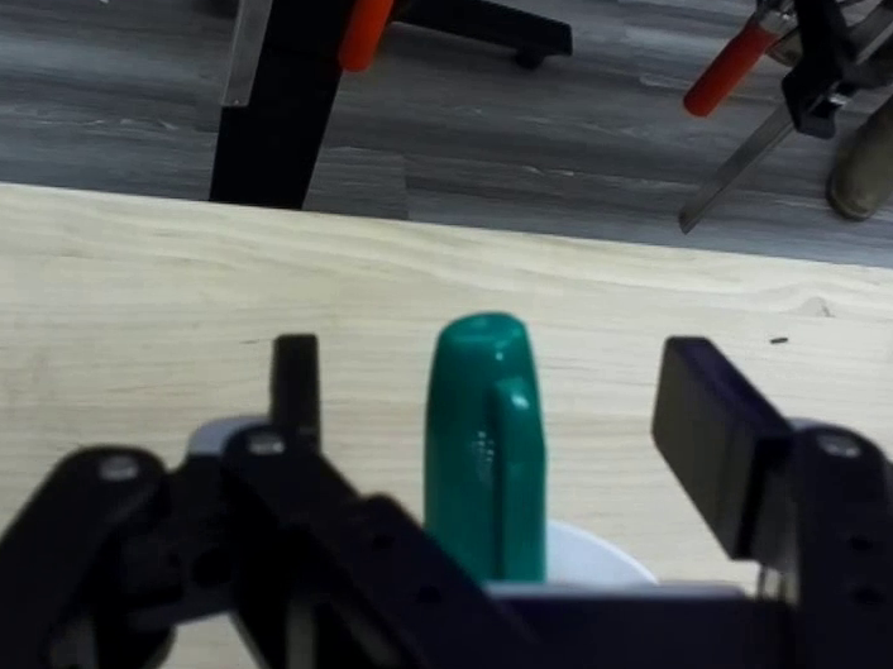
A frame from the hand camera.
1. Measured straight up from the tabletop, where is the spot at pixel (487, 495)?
10.2 cm.
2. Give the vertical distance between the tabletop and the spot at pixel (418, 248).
0.0 cm.
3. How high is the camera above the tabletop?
24.0 cm.
